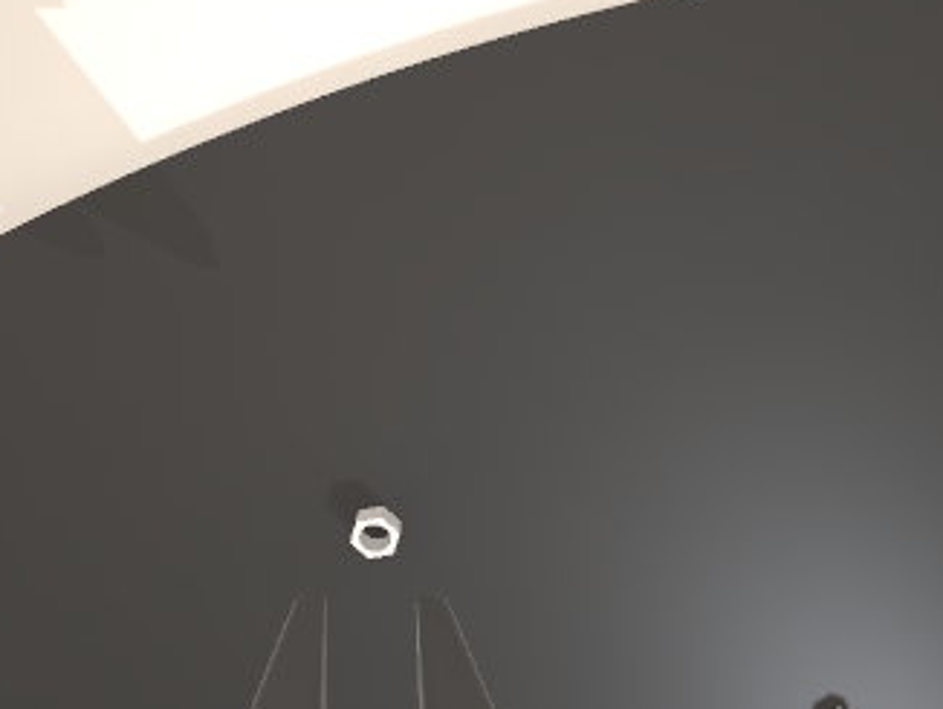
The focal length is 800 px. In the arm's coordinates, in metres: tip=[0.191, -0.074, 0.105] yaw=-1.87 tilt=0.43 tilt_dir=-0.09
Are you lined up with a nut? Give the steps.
Nut: pixel (368, 542)
Spot straight below the gripper: (387, 488)
Offset right in the image ≈ -0.004 m
Offset up in the image ≈ -0.012 m
Image right, in the arm's axes = (cos(yaw), sin(yaw)) = (cos(-1.87), sin(-1.87)) = (-0.295, -0.956)
Image up, in the arm's axes = (-sin(yaw), cos(yaw)) = (0.956, -0.295)
Move = offset right × image right + offset up × image up = -0.004 × (-0.295, -0.956) + (-0.012) × (0.956, -0.295) = (-0.010, 0.007) m
Goal = tip + move = (0.191, -0.074) + (-0.010, 0.007) = (0.181, -0.067) m
Length of the move = √((-0.010)² + 0.007²) = 0.012 m
Lined up (within 0.02 m)? 0.012 < 0.02, so yes
